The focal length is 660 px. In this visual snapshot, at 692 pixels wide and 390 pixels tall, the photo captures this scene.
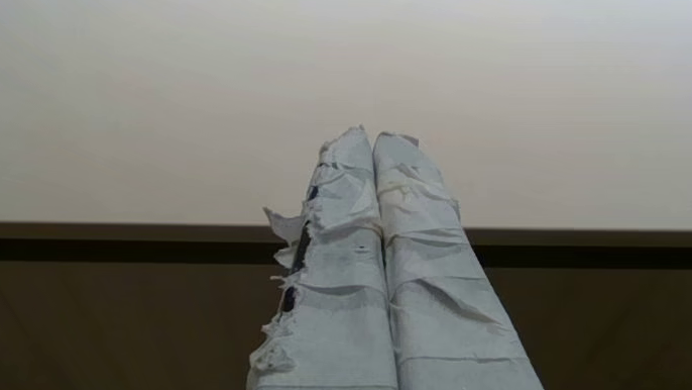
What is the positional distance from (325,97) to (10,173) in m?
0.117

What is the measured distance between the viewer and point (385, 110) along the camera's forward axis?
0.250 meters

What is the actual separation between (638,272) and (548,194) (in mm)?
44

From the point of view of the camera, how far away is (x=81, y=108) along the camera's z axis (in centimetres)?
24.5

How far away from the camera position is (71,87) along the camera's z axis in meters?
0.252

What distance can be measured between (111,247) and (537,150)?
15.4cm

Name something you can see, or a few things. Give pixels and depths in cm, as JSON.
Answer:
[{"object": "glossy cream worktop", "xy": [75, 86], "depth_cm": 25.2}]

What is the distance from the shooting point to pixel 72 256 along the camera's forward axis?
22.1 centimetres

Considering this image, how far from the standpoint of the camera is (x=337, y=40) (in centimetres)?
27.4

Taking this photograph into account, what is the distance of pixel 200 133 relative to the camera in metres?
0.239

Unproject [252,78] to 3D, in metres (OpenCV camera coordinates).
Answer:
(-0.037, -0.046, 0.259)

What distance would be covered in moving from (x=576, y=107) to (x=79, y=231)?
187 mm

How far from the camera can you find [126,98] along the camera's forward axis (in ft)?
0.817

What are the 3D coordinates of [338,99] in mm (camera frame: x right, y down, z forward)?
(-3, -37, 253)

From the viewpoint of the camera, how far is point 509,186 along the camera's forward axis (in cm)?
23.0
